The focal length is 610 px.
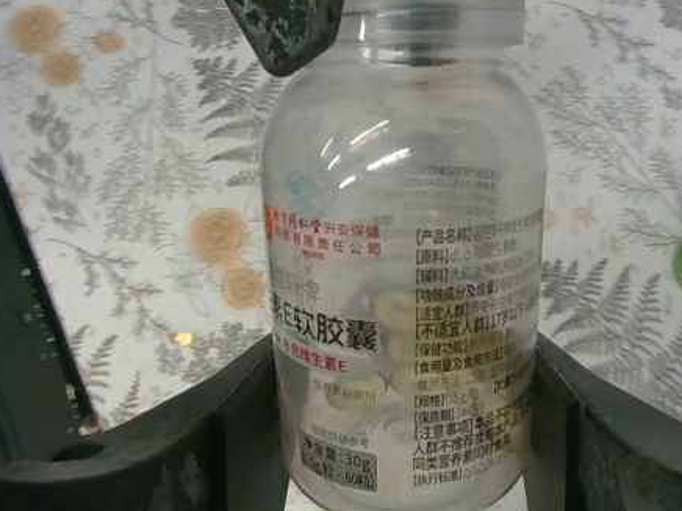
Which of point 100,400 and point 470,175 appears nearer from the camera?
point 470,175

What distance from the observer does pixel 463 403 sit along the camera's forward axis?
9.9 cm

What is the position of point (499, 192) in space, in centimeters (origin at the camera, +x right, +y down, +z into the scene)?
(2.5, -1.0, 9.3)

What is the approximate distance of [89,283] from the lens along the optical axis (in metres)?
0.427

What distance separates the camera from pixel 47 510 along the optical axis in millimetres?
49

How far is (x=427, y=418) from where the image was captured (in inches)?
3.86

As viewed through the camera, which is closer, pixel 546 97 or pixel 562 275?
pixel 562 275

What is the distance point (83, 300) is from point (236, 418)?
1.186 ft

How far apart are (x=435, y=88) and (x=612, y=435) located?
2.16 inches

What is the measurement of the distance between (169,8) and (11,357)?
0.893 ft

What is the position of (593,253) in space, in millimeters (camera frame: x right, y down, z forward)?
(175, -1, 408)

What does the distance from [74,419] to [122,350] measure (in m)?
0.050

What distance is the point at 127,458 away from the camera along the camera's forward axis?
0.247 ft

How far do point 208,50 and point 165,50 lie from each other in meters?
0.032

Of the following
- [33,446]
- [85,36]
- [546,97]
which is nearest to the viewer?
[33,446]

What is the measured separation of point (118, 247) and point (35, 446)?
134 mm

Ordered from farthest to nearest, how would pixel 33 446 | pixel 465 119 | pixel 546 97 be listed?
pixel 546 97 > pixel 33 446 > pixel 465 119

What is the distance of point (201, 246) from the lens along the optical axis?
42.8cm

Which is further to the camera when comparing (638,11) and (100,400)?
(638,11)

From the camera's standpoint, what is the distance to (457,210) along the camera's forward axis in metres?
0.091

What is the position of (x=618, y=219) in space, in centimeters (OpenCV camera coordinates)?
(19.6, -2.6, 41.3)

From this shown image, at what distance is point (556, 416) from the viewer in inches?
3.82

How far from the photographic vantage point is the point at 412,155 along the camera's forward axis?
3.50 inches
